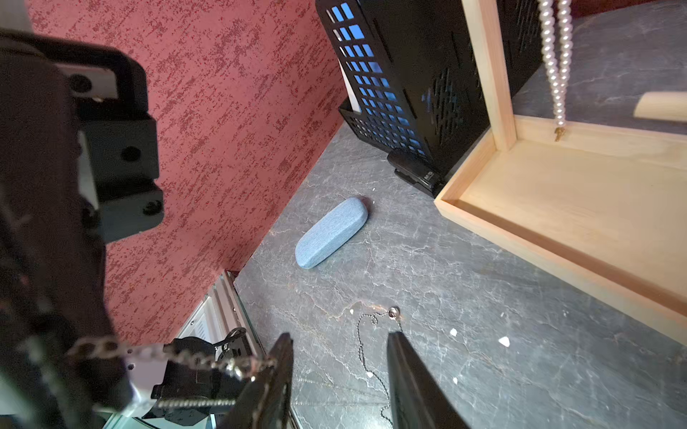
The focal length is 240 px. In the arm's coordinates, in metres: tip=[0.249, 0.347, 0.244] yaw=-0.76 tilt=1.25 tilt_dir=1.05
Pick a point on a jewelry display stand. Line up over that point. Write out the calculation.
Jewelry display stand: at (580, 203)
Spot straight below the gripper: (340, 347)
Offset right in the image ≈ 0.160 m
Offset up in the image ≈ 0.154 m
Image right, in the arm's axes = (cos(yaw), sin(yaw)) = (cos(-0.76), sin(-0.76)) = (0.725, -0.689)
Image up, in the arm's axes = (-sin(yaw), cos(yaw)) = (0.689, 0.725)
Move = offset right · image right + offset up · image up = 0.160 · (0.725, -0.689) + 0.154 · (0.689, 0.725) = (0.222, 0.001) m
New position = tip + move = (0.249, 0.347) + (0.222, 0.001) = (0.471, 0.348) m
Distance to move = √(0.222² + 0.001²) = 0.222 m
Lined up before the move (within 0.02 m)? 0.222 ≥ 0.02, so no
